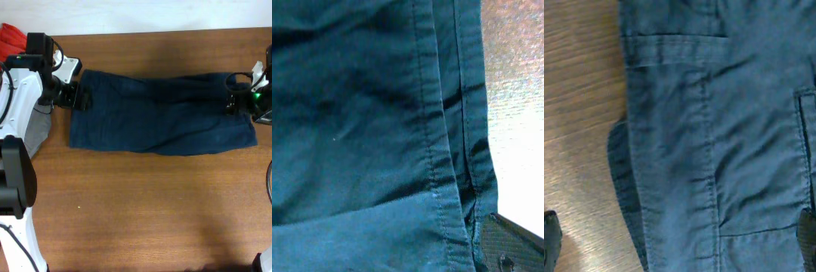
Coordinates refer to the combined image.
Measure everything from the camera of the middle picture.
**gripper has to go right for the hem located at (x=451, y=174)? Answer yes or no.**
Yes

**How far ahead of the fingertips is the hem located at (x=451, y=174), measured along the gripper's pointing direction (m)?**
0.07 metres

